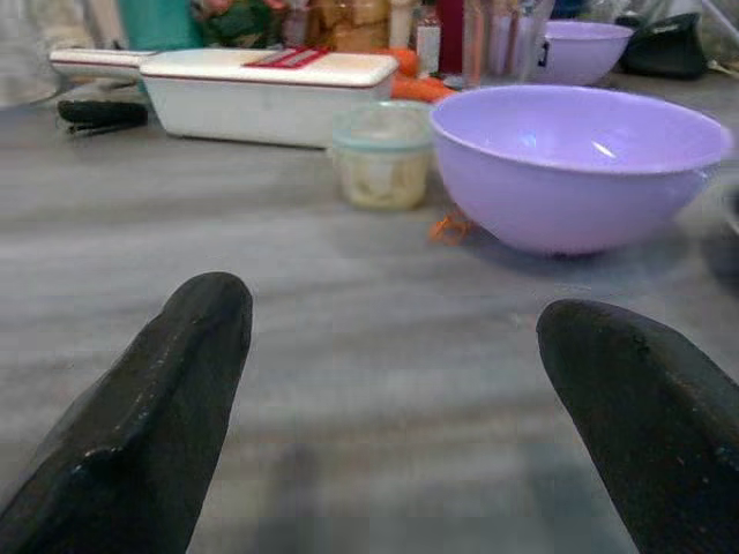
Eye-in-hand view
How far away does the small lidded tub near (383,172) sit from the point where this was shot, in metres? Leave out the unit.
0.263
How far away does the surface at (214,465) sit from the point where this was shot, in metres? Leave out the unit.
0.081
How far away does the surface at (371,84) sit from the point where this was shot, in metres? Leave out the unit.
0.334
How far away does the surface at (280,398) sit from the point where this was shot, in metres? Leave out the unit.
0.164
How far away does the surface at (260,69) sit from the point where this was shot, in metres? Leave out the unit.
0.352
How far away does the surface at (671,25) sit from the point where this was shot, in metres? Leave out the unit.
0.564
